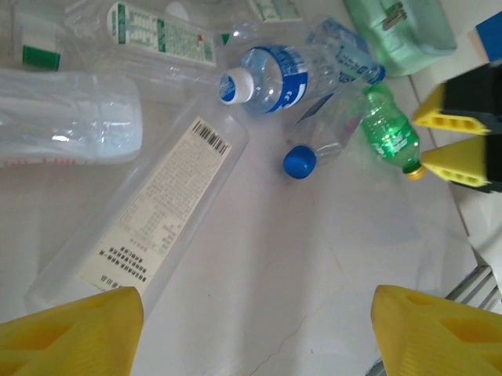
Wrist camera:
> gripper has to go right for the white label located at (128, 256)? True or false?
false
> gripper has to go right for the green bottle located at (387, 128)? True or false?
true
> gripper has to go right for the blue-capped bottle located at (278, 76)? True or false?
true
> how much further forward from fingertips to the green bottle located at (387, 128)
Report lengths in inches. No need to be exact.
14 in
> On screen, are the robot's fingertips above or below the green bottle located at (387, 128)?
below
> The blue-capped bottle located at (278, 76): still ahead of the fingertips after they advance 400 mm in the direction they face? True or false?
false
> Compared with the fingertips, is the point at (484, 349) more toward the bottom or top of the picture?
bottom
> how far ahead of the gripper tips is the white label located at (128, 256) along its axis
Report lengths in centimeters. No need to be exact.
6 cm
